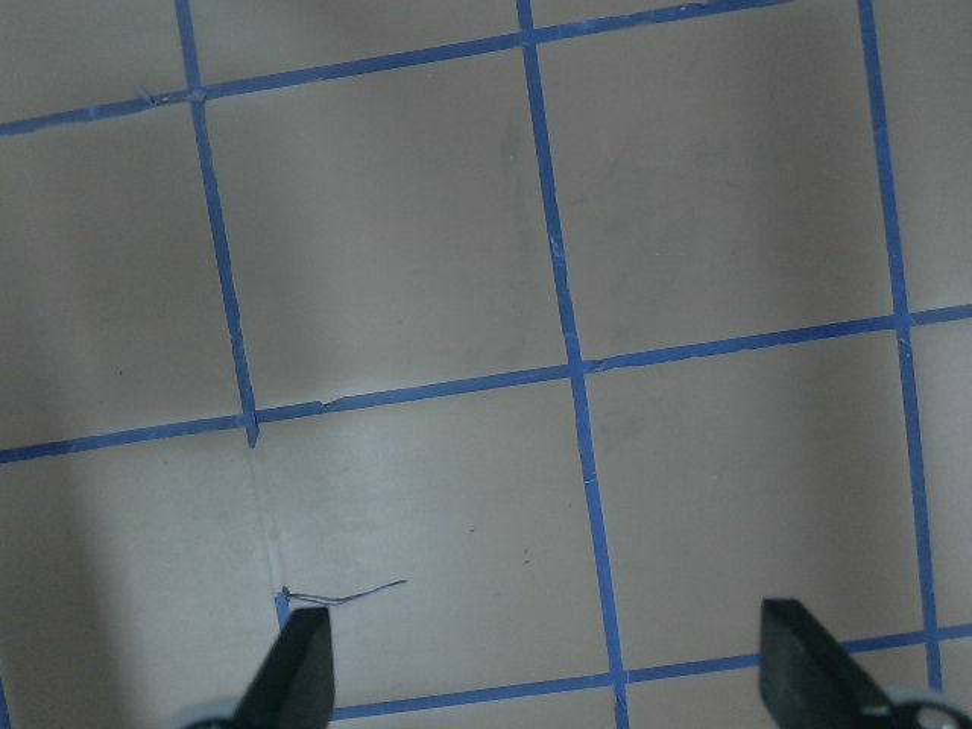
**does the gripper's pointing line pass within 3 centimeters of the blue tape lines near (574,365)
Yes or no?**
No.

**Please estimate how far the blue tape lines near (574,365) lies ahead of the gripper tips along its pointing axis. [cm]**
36.2 centimeters.

